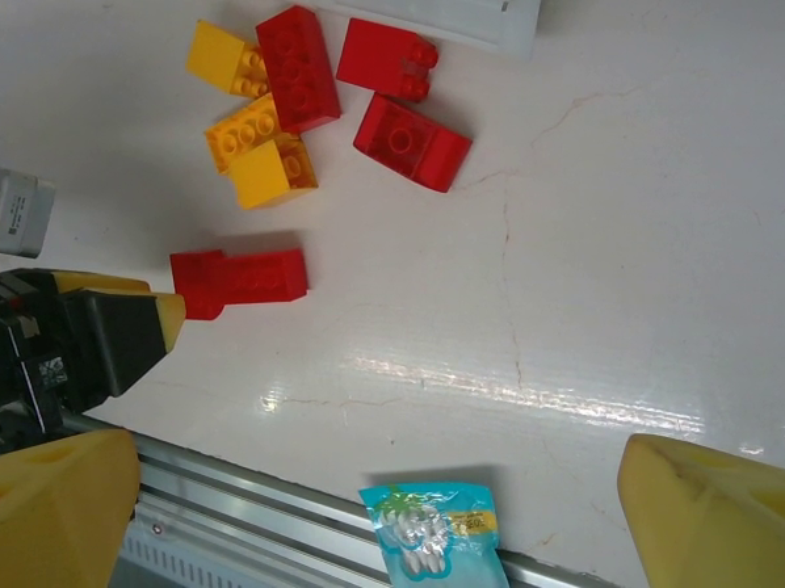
**Question:** If the image were rotated 180 degrees in its own plane, which side of the snack packet at pixel (436,528) would the red sloped lego at pixel (290,37) be on, right or left? Answer in JSON.
**Answer:** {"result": "right"}

**Question:** If I'm facing the camera, should I look to my left or right of the red sloped lego at pixel (290,37) to find the snack packet at pixel (436,528)? Answer in JSON.
**Answer:** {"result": "left"}

**Question:** Which has less clearance from the photo's top edge, the snack packet at pixel (436,528) or the red sloped lego at pixel (290,37)? Answer in JSON.
**Answer:** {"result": "the red sloped lego"}

